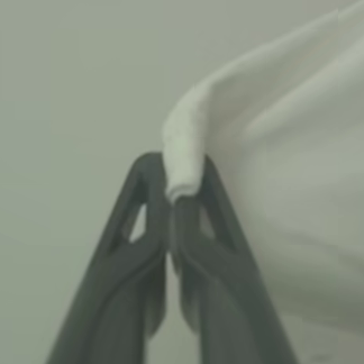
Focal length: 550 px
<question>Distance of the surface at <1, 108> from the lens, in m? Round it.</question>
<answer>0.33 m</answer>
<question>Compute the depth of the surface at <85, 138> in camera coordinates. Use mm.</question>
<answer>320 mm</answer>
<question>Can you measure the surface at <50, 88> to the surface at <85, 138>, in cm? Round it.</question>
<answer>4 cm</answer>
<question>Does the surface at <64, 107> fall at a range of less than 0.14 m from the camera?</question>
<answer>no</answer>
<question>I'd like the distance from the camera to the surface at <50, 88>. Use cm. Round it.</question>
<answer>32 cm</answer>
